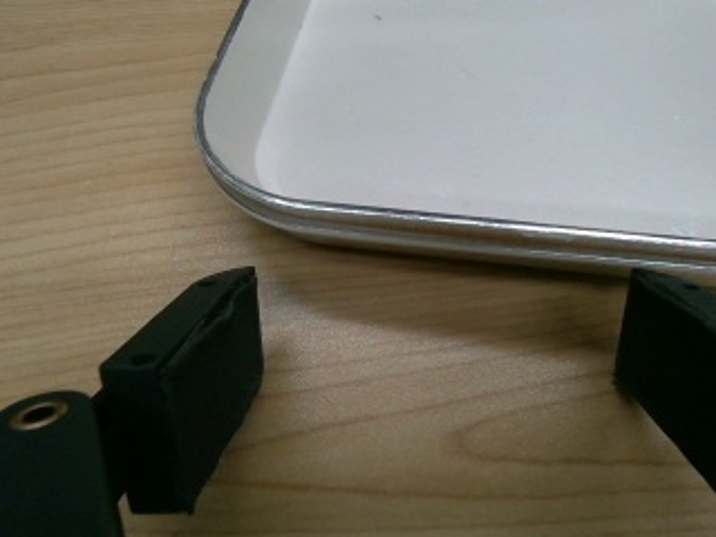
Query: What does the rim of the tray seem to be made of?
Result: The tray's rim seems to be made of shiny metal.
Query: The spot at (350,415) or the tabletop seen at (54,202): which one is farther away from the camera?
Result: The tabletop seen at (54,202) is the more distant one.
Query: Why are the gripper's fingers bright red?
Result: The gripper's fingers are not red; they are black.
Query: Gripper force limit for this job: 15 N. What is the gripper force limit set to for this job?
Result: The gripper force limit is set to 15 N.
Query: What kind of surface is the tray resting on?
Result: It is resting on a light brown surface with a wood-grain pattern.
